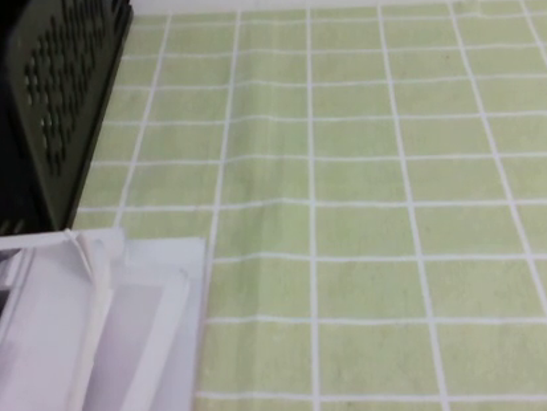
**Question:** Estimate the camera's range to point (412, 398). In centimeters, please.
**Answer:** 29.4 centimeters

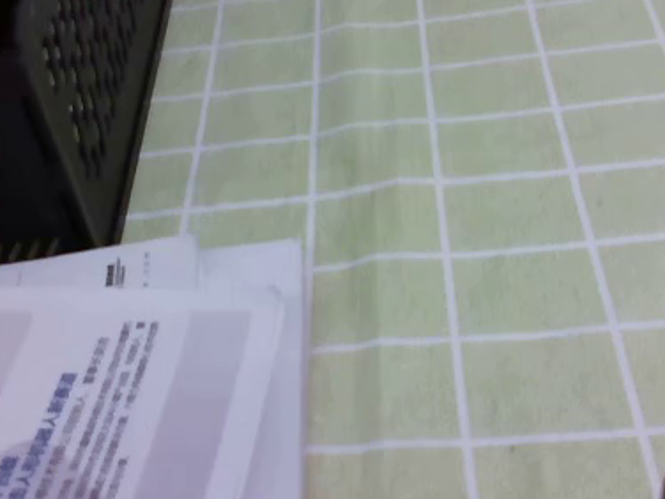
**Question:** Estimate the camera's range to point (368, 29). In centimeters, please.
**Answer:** 46.7 centimeters

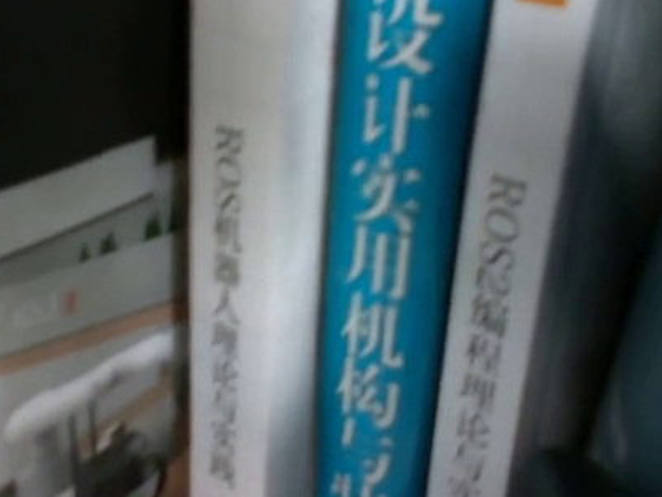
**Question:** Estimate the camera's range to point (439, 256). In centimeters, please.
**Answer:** 14.2 centimeters

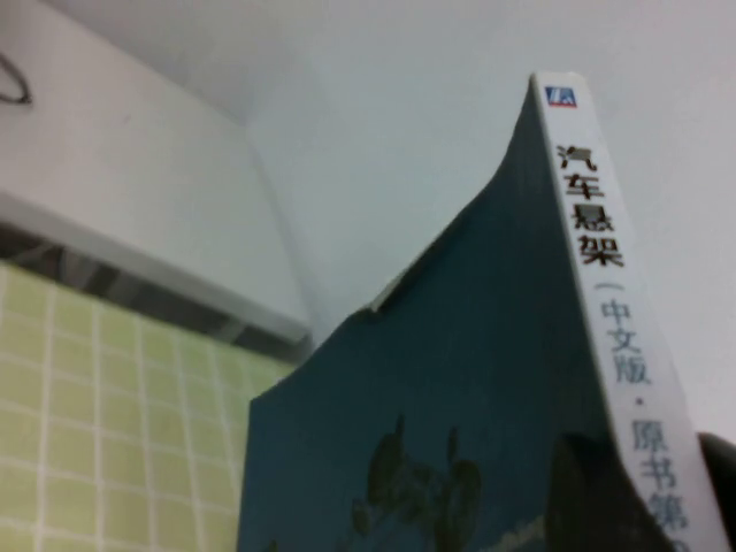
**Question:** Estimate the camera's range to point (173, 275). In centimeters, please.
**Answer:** 76.5 centimeters

